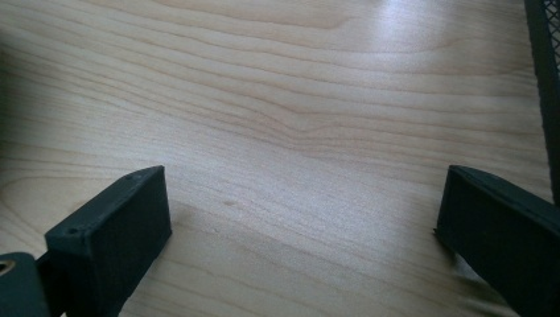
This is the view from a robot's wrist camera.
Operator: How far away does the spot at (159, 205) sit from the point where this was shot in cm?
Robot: Maybe 7.8 cm.
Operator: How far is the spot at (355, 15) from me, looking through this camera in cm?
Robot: That's 14.6 cm.
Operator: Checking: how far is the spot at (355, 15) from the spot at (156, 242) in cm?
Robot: Straight line: 13.8 cm.
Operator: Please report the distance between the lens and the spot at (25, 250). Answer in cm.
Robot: The depth is 9.4 cm.
